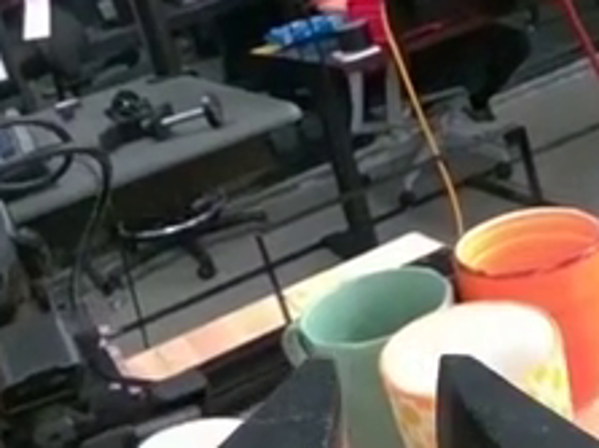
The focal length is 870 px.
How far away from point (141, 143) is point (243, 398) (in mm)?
428

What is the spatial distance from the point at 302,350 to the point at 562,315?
0.506ft

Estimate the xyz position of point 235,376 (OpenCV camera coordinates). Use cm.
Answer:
(-5.4, 13.1, 74.0)

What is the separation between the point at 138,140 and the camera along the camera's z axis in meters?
1.044

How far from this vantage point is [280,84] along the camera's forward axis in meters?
3.167

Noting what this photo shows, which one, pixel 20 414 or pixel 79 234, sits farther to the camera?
pixel 79 234

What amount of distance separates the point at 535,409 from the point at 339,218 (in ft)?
10.848

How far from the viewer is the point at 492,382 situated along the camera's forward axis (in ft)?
0.313

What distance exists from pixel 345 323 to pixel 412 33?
7.019ft

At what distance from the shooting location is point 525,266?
1.662 feet

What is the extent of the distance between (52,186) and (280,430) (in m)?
0.922

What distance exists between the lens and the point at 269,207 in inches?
144.33

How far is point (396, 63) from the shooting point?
261.5 cm

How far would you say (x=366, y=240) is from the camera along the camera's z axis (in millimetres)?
3046

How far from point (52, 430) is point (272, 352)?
305 millimetres

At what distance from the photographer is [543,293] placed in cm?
46.2

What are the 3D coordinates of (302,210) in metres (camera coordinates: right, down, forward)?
(0.013, -0.053, 3.535)

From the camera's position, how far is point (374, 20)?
259.4cm

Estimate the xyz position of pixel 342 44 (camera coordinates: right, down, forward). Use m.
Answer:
(0.134, -0.555, 2.701)
